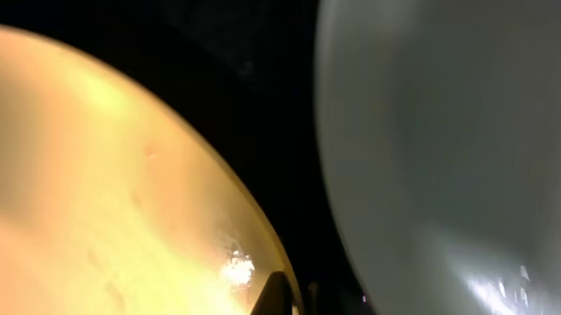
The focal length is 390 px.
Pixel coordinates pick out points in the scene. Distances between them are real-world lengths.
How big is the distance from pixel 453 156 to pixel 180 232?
74 millimetres

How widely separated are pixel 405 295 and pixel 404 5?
7.2cm

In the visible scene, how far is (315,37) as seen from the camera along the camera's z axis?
3.74 inches

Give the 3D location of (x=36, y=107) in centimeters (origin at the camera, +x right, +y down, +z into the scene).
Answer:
(-6.8, -1.4, 10.8)

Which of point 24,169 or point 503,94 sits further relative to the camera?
point 24,169

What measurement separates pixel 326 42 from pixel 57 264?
102 mm

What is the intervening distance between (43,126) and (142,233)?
0.041 meters

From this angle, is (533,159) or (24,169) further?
(24,169)

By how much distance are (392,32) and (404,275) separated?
0.061m

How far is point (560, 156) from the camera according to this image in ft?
0.295

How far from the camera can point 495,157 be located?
3.59 inches

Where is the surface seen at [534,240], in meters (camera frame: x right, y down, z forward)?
(0.063, 0.021, 0.094)

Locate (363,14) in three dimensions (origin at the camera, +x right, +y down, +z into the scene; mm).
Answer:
(19, -33, 90)

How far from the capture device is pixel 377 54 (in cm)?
9.2

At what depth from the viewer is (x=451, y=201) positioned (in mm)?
95

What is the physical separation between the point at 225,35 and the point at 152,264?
67 mm

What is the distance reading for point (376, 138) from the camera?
0.096 m

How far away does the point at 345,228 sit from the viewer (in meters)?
0.100

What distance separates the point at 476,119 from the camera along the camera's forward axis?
0.297ft

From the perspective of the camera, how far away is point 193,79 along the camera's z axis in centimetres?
10.2
